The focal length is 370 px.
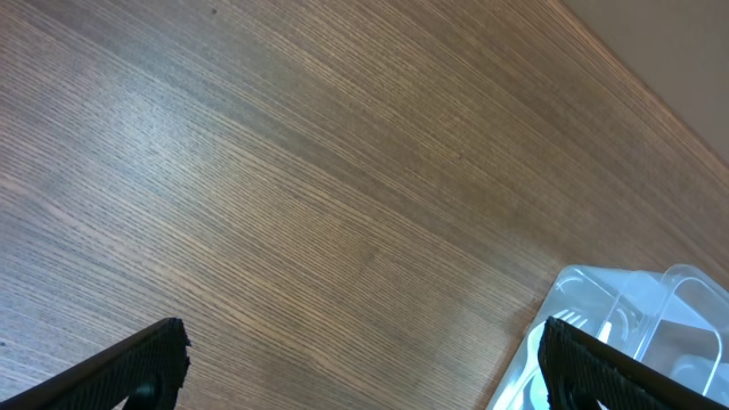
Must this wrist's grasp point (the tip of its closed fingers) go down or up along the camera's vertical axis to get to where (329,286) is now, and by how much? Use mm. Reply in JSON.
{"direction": "down", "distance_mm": 26}

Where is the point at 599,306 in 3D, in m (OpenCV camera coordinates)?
(0.216, 0.093, 0.339)

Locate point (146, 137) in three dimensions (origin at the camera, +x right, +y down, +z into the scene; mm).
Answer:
(-147, -46, 245)

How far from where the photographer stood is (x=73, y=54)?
0.767 ft

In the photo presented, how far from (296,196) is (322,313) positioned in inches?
3.50

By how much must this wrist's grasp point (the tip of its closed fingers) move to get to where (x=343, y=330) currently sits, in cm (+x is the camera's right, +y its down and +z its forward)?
(-1.6, 6.0, 18.3)

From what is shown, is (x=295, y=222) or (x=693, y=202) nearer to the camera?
(x=295, y=222)

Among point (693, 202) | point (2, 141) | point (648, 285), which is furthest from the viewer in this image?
point (693, 202)

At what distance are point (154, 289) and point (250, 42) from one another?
18.3cm

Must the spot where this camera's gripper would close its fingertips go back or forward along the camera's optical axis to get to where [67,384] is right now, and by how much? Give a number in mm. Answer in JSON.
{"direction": "back", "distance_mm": 34}

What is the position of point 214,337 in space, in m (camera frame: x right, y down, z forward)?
(-0.105, 0.091, 0.254)

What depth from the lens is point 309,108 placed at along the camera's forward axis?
274mm

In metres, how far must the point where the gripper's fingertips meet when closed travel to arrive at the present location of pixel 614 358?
0.055

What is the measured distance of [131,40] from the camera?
0.797 feet

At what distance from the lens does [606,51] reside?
34.9cm

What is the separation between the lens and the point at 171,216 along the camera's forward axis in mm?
248

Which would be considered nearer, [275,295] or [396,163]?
[275,295]

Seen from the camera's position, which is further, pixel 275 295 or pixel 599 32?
pixel 599 32

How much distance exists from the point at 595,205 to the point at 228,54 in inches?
13.38

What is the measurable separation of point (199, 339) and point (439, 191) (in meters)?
0.207

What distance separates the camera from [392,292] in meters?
0.289

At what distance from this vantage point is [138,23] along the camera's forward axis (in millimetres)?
244

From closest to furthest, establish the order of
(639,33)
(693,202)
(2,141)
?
(2,141) < (639,33) < (693,202)

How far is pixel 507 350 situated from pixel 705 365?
8.50 inches

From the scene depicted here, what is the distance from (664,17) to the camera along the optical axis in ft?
0.984

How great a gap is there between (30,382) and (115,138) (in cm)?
15.9

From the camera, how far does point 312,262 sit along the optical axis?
27.3cm
